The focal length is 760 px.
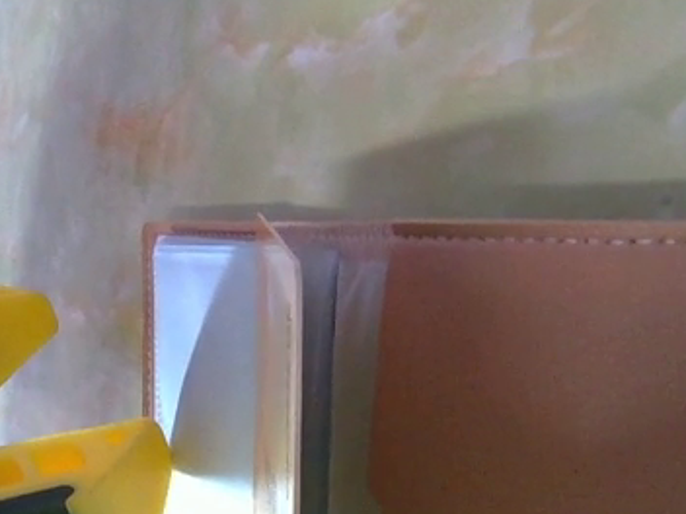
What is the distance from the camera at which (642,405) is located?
8.7 centimetres

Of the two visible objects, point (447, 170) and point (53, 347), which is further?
point (53, 347)

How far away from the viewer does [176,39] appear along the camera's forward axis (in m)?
0.208

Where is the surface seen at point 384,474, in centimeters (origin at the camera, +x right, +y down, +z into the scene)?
(0.7, 3.5, 12.0)

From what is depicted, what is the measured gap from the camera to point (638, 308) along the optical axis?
88 millimetres

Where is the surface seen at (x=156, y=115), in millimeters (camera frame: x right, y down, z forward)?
(-53, -40, 216)

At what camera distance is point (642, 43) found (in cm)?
9.7

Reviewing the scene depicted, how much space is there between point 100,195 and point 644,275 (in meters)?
0.202

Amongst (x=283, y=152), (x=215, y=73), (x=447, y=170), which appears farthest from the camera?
(x=215, y=73)

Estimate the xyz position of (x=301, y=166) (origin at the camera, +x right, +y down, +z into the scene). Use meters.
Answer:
(-0.009, -0.018, 0.155)

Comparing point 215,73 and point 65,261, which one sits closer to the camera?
point 215,73

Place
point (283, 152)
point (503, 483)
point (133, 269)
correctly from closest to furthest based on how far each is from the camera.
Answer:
point (503, 483) < point (283, 152) < point (133, 269)

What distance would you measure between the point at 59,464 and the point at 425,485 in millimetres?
77

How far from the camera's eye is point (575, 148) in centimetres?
10.4

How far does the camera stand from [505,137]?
0.113 meters

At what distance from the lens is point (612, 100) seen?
10.0cm

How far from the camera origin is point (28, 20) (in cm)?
33.9

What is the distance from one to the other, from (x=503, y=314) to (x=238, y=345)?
0.213 ft

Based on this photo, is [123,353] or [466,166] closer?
[466,166]

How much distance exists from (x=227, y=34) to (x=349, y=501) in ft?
0.378

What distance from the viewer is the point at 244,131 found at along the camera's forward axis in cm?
17.5
